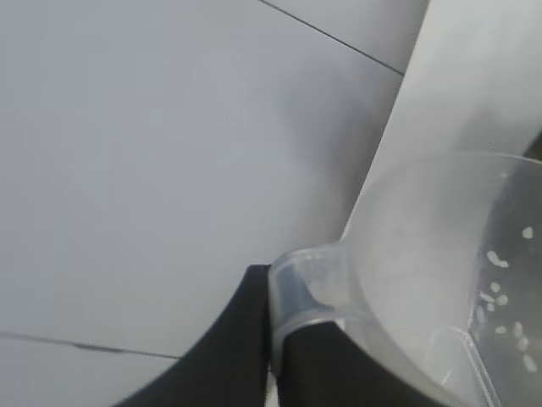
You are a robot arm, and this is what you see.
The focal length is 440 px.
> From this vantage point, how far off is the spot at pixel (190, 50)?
about 44.1cm
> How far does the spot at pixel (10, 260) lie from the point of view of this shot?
about 40.9cm
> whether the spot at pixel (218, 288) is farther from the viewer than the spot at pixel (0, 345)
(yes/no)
yes
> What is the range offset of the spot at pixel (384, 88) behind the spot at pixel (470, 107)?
about 19.4cm
